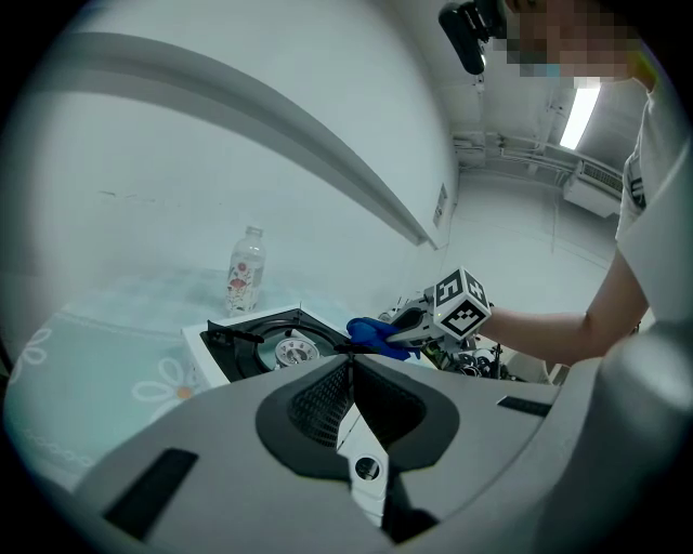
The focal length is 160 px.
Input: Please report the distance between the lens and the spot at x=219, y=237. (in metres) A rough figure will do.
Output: 0.57 m.
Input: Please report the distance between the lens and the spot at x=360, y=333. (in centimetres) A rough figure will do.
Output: 30 cm.
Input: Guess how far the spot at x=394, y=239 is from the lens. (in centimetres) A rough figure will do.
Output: 160 cm.
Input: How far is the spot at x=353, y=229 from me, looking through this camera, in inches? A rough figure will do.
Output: 44 in.
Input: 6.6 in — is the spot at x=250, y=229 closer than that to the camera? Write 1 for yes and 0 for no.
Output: 0
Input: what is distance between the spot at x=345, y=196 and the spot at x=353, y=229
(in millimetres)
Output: 242 mm.
